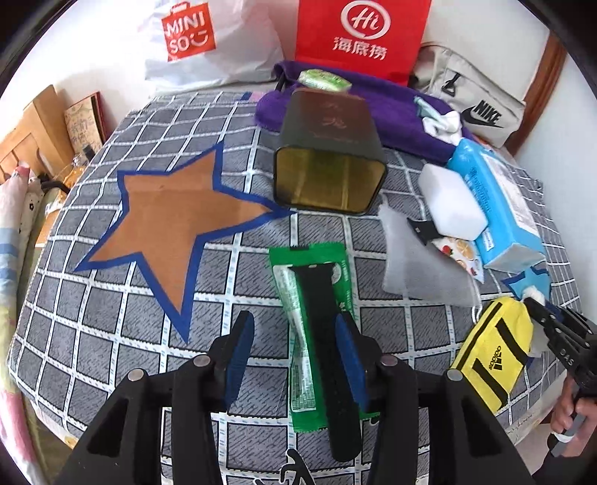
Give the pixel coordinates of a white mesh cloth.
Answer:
(421, 269)

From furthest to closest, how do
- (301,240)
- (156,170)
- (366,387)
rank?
(156,170)
(301,240)
(366,387)

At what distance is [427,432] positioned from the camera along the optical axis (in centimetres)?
11.0

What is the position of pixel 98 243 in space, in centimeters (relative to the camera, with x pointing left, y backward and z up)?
(17.9, -15.2, 1.5)

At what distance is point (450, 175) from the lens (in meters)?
0.191

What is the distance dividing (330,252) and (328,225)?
31 mm

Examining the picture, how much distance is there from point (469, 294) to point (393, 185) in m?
0.134

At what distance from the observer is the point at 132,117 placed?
0.243 metres

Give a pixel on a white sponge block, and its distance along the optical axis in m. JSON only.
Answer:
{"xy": [452, 201], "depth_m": 0.166}

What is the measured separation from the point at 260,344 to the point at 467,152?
0.297m

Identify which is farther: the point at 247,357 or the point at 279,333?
the point at 279,333

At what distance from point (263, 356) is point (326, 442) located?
71 mm

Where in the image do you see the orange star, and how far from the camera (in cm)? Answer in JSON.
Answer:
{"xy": [175, 220], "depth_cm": 17.1}

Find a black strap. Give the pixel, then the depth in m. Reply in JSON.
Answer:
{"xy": [324, 335], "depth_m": 0.127}

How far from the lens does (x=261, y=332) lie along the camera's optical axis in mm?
139

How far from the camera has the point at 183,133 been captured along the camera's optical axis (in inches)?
9.09

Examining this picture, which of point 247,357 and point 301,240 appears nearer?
point 247,357

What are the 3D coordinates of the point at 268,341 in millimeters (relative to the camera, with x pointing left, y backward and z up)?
(17, -137, -52)

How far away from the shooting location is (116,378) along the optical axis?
109 mm

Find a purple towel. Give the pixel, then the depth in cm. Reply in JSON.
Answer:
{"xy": [392, 111], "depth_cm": 29.8}

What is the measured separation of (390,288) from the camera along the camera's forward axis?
0.527ft

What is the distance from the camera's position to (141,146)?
0.217 metres

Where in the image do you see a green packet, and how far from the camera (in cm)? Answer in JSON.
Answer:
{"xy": [298, 294], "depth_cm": 14.3}
